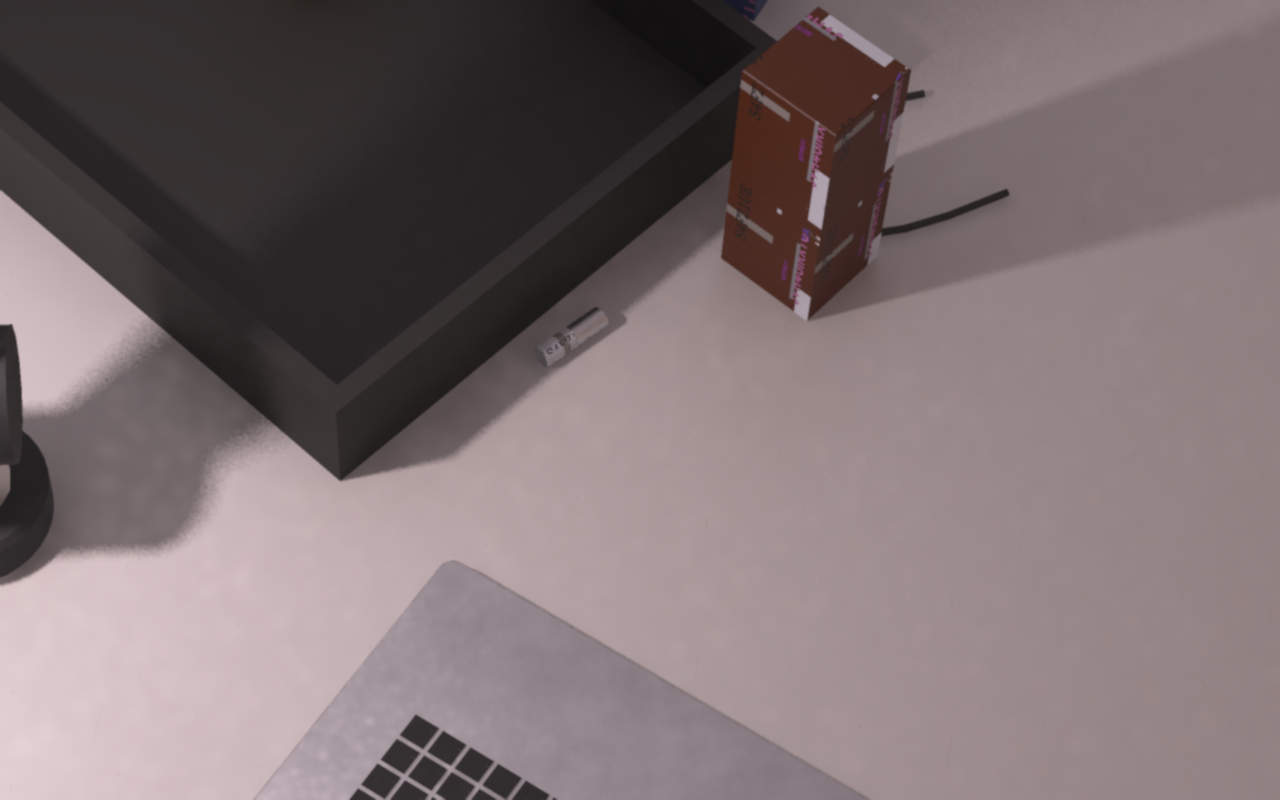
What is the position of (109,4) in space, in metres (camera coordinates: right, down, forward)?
(-0.357, -0.266, 2.082)

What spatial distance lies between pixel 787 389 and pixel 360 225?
0.296 metres

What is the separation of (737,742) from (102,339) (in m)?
0.481

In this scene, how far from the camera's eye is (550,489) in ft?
6.186

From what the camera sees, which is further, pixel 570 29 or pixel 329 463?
pixel 570 29

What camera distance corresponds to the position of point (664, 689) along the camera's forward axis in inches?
70.78

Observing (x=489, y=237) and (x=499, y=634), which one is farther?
(x=489, y=237)

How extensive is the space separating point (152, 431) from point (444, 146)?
0.932 ft

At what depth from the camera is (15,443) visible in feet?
5.743

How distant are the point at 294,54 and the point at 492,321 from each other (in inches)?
10.97

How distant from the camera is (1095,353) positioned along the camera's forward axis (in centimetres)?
196.2

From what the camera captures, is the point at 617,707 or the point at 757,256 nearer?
the point at 617,707

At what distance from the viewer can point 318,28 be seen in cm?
207.9

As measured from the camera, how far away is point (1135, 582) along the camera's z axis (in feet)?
6.128

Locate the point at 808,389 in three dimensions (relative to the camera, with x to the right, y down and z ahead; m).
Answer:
(0.105, -0.007, 1.936)

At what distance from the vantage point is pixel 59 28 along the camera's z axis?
206.8cm

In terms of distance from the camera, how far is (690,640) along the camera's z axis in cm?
183.1

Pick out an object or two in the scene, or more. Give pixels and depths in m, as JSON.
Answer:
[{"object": "box", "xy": [813, 161], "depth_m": 1.844}]
